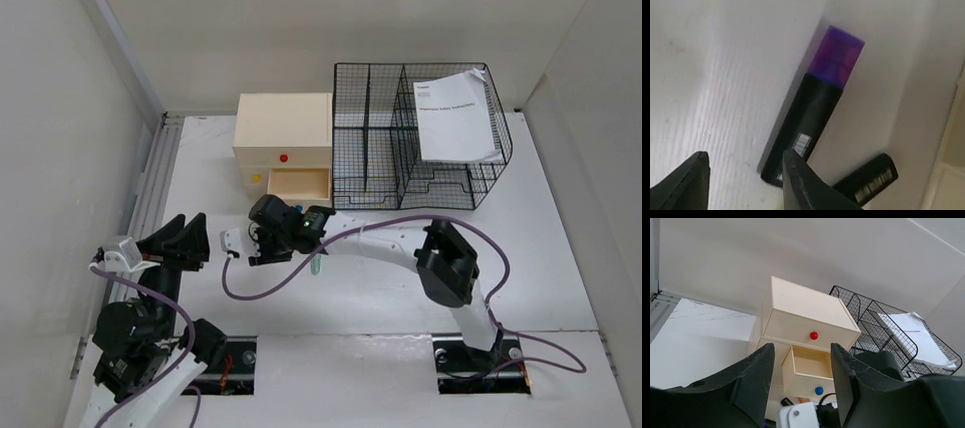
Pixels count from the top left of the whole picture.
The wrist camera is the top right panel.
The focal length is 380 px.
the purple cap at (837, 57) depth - 226 mm
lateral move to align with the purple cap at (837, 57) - 52 mm right
